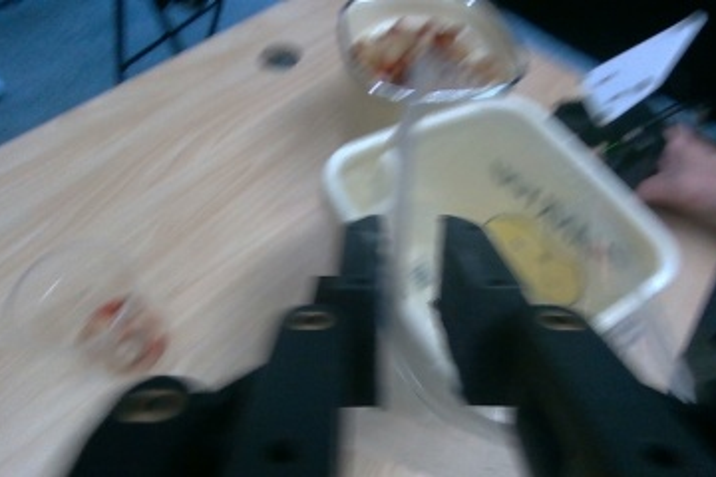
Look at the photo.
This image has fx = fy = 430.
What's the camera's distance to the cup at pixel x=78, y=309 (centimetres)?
Close to 34.1 cm.
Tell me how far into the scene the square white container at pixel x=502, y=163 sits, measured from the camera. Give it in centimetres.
It's about 32.0 cm away.
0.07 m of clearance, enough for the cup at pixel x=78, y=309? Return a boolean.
False
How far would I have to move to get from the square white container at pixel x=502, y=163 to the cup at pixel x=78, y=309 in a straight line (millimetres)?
That's roughly 349 mm.
